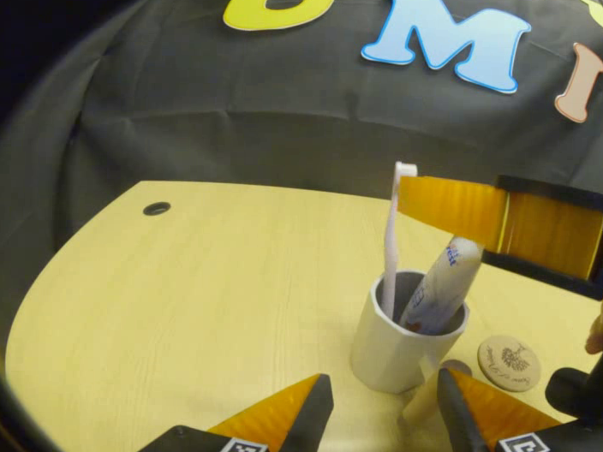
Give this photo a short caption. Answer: Robot grippers near a toothbrush cup
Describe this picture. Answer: Orange and black robot grippers are around a white cup holding a toothbrush and a tube on a pale yellow table, with a black cloth and colorful letters behind.
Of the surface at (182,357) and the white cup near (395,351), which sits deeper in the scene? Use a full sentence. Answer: Between the surface at (182,357) and the white cup near (395,351), the more distant from the lens is the surface at (182,357).
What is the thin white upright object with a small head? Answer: It looks like a white toothbrush.
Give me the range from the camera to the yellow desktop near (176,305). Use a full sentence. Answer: The picture puts the yellow desktop near (176,305) at a depth of 290 millimetres.
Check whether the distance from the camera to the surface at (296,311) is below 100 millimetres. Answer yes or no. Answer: no
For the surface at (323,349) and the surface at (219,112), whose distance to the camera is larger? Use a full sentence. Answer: Comparing how far the surface at (323,349) and the surface at (219,112) are from the camera, the farther is the surface at (219,112).
